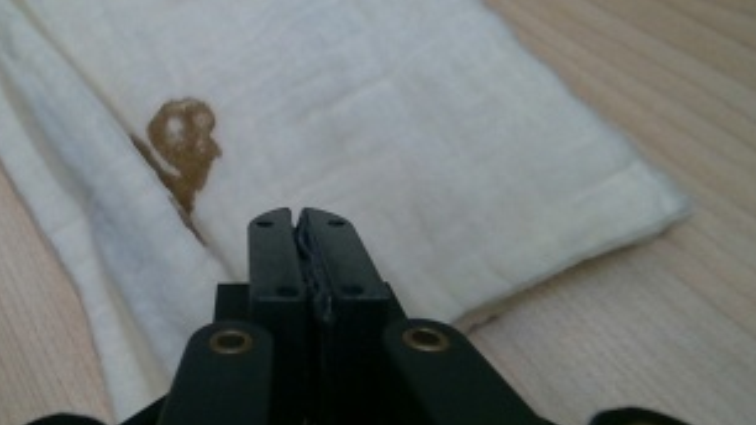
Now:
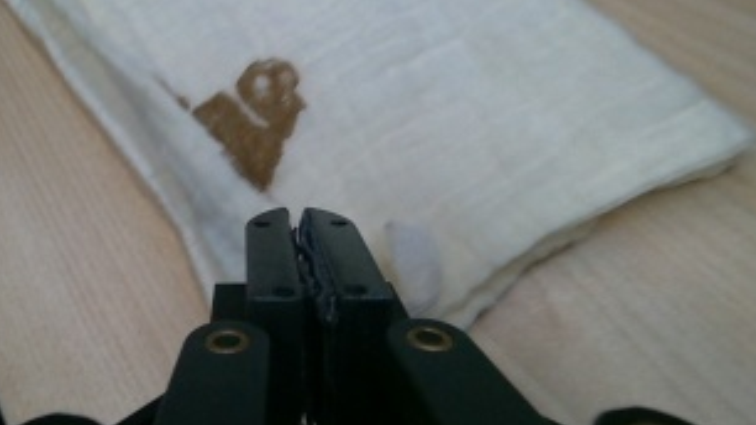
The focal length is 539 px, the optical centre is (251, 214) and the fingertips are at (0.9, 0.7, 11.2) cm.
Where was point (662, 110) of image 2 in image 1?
[592, 174]
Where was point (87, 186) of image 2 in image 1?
out of view
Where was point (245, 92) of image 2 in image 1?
[156, 136]
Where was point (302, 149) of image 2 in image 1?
[214, 203]
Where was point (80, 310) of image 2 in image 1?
out of view
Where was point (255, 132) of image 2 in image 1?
[169, 180]
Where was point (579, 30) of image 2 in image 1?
[513, 76]
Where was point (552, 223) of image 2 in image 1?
[470, 301]
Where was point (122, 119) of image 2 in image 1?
[30, 159]
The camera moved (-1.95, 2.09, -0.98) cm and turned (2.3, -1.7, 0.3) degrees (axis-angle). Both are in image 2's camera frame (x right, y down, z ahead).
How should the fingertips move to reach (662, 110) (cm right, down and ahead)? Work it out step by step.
In image 1: (592, 174)
Lens distortion: small
Without the rotation = (592, 174) rotated by (-2.3, 1.7, -0.3) degrees = (614, 193)
Disparity in y = 193 - 110 = 83 px
Pixels from centre = 193 - 214 = -21 px
Depth = (focal length * move down - pixels from centre * move ahead) / disparity = (539 * 2.09 - (-21) * (-0.98)) / 83 = (1126.51 - 20.58) / 83 = 1105.93 / 83 = 13.3 cm
Right of the camera ≈ 10.3 cm
Down from the camera ≈ -2.6 cm
From the fingertips = (right, down, depth) - fingertips = (10.3, -2.6, 13.3) - (0.9, 0.7, 11.2) = (9.4, -3.3, 2.1) cm
Between the fingers? no
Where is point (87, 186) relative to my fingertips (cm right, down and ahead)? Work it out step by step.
In image 1: out of view, so can't triangulate
Depth by eye ≈ 15.6 cm
Right of the camera = (x - centre x) * depth / focal length = (87 - 251) * 15.6 / 539 = -4.7 cm
Down from the camera = (y - centre y) * depth / focal length = (186 - 214) * 15.6 / 539 = -0.8 cm
From the fingertips = (right, down, depth) - fingertips = (-4.7, -0.8, 15.6) - (0.9, 0.7, 11.2) = (-5.6, -1.5, 4.4) cm
Between the fingers? no
